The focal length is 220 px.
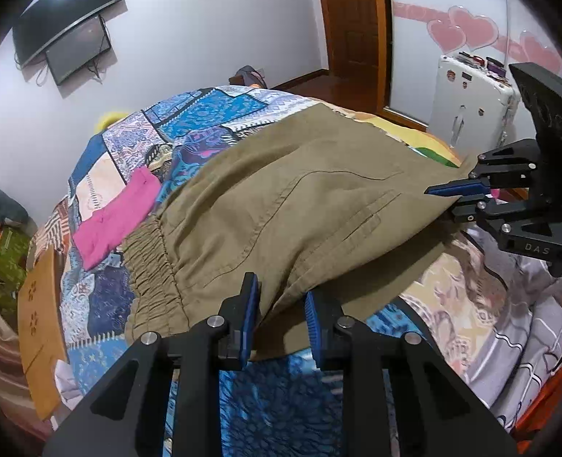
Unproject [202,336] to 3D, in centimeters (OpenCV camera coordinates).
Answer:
(-2.8, 3.9, 6.9)

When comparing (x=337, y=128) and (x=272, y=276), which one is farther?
(x=337, y=128)

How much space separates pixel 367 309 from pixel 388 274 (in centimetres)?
3.1

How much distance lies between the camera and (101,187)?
45.6 cm

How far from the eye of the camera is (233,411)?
109mm

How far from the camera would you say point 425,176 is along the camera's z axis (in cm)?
23.1

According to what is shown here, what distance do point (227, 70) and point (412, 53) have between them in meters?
1.32

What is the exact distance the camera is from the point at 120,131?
1.740ft

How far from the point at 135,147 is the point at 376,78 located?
6.831 ft

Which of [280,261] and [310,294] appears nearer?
[310,294]

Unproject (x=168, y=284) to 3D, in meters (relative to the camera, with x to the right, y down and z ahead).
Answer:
(-0.090, 0.046, 0.158)

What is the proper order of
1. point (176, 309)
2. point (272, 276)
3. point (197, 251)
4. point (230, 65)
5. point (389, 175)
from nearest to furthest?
point (272, 276) → point (176, 309) → point (197, 251) → point (389, 175) → point (230, 65)

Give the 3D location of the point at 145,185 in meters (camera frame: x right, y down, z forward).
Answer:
(-0.292, -0.092, 0.410)

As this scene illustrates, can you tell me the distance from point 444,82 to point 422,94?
0.44 meters

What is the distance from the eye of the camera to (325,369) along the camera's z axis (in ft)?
0.22

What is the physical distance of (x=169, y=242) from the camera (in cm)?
18.5

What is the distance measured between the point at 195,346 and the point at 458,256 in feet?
0.68

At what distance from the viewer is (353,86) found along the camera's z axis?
1.78 meters

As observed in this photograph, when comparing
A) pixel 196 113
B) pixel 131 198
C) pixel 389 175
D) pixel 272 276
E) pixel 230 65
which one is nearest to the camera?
pixel 272 276

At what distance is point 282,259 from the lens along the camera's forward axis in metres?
0.12

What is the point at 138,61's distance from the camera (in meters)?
0.88

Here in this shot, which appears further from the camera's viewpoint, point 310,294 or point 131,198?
point 131,198

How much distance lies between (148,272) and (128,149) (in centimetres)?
49.7
